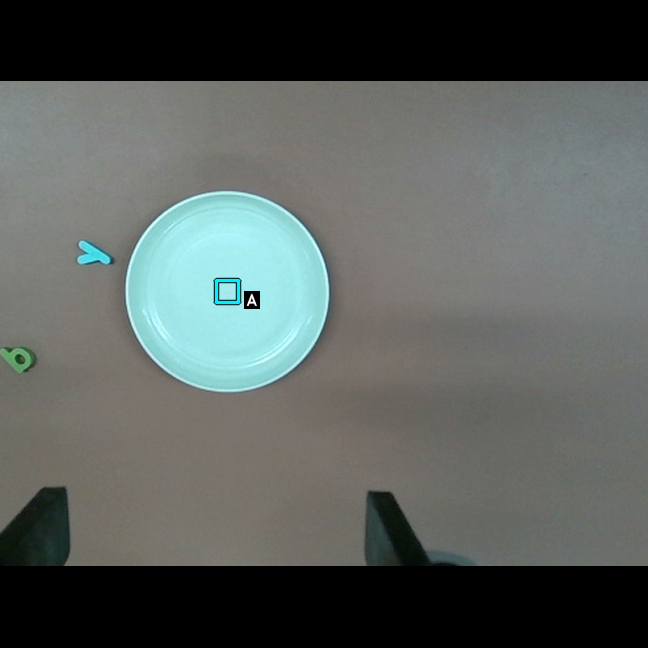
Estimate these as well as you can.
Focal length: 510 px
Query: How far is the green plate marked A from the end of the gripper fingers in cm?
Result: ~36.2 centimeters.
